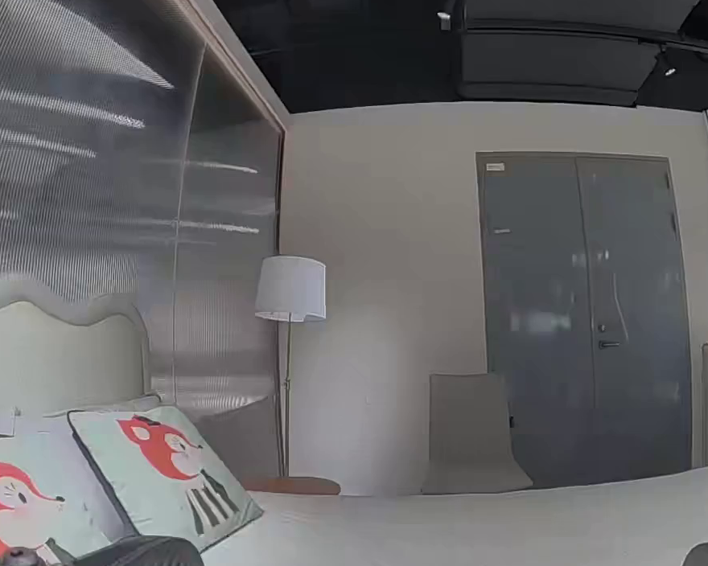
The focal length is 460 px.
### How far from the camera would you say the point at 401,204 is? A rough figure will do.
3.1 meters

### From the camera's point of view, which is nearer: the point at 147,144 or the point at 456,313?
the point at 147,144

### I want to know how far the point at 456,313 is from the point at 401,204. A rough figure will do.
0.8 meters

